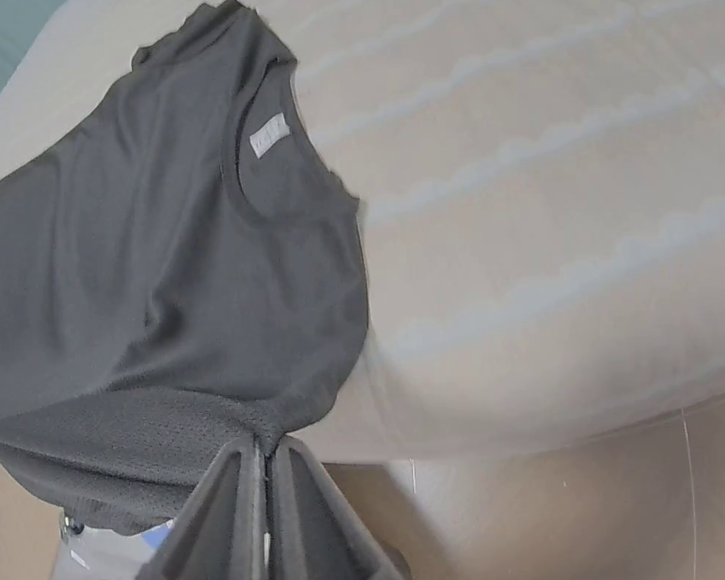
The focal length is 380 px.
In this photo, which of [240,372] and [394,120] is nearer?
[240,372]

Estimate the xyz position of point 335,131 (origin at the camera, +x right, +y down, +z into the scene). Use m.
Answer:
(-0.016, -0.111, 0.256)

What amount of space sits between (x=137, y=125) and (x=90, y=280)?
0.582 ft

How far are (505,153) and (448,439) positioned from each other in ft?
0.524

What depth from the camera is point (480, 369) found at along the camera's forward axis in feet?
0.612

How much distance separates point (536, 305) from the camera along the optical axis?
184 mm

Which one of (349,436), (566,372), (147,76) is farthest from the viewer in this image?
(147,76)

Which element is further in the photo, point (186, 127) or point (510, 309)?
point (186, 127)

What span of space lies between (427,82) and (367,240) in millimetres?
126

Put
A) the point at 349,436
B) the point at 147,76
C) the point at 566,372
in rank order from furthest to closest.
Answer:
the point at 147,76 → the point at 349,436 → the point at 566,372

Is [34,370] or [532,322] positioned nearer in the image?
[532,322]

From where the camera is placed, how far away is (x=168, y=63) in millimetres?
344

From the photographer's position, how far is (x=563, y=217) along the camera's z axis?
192 mm

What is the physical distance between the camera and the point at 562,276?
0.183 m

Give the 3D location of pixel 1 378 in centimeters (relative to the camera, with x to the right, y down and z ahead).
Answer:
(-32.5, 9.6, 24.9)

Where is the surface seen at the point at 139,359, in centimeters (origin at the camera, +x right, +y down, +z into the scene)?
(-13.7, 4.7, 21.1)

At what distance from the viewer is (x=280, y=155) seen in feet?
0.835

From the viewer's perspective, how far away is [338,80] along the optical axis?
273mm

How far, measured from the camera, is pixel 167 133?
0.999ft

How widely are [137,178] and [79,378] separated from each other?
18.5cm

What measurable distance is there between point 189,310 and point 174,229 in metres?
0.070

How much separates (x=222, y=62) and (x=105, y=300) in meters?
0.255

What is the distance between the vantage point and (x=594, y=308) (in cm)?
17.8
